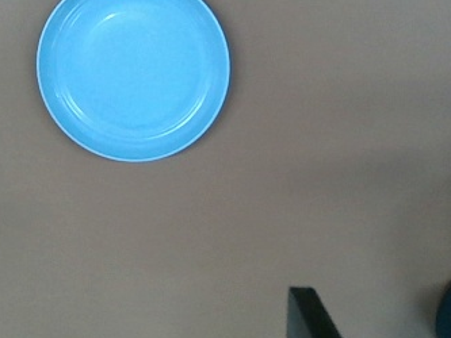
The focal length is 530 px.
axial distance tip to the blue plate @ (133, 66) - 0.404 m.
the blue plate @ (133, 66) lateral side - Left.
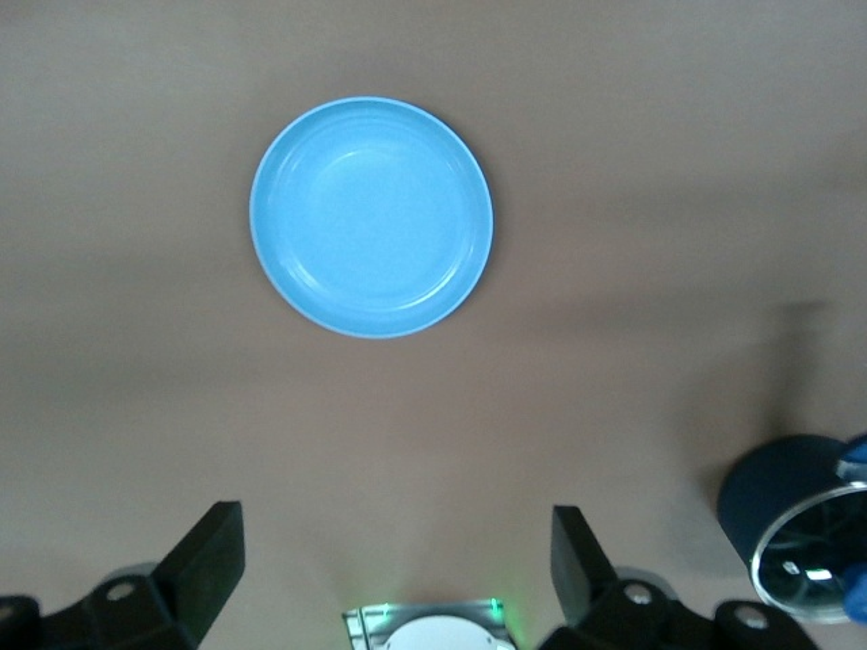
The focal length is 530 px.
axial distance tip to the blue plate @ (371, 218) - 0.298 m.
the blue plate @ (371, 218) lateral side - Left.
